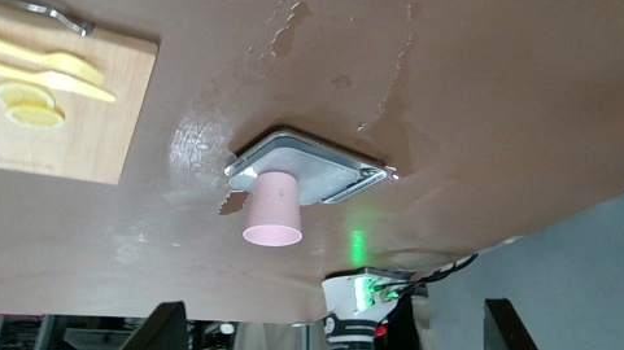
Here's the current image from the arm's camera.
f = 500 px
Give your best guess for how wide the pink cup is. (Unit: cm)

6.6

What's the end-to-end length of the pink cup, in cm?

9.9

Checking: how far is the pink cup from my camera right now, in cm?

64.6

